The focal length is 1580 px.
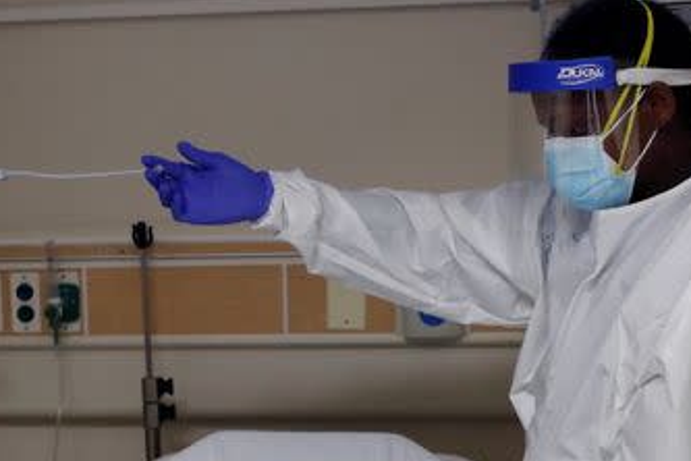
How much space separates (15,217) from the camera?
3.09 meters

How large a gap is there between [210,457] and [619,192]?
88 centimetres

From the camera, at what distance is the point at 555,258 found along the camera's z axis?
2.40 meters

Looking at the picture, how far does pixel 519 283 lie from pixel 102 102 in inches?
38.8

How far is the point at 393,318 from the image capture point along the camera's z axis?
301cm

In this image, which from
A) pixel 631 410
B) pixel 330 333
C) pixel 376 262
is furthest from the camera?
pixel 330 333

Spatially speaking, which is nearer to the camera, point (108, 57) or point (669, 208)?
point (669, 208)

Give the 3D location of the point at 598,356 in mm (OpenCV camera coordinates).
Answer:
(323, 162, 2084)

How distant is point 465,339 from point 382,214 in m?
0.57

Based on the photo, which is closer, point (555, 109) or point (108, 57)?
point (555, 109)

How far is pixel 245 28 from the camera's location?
3.06 m

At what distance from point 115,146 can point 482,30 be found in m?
0.74

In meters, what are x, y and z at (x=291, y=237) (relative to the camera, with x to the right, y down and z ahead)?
(-0.08, 0.01, 2.45)

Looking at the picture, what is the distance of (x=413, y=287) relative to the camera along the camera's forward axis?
8.27 ft

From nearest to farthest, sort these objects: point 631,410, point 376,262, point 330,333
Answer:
point 631,410 < point 376,262 < point 330,333

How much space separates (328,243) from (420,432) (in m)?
0.73

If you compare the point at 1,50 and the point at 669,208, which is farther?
the point at 1,50

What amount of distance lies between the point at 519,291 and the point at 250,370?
697mm

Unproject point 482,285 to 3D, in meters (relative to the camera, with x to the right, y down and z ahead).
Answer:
(0.21, 0.09, 2.53)

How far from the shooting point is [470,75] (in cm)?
303

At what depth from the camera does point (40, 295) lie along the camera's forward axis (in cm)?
303

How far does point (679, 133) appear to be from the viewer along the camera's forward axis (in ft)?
7.27

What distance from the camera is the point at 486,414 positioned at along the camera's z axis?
9.96ft
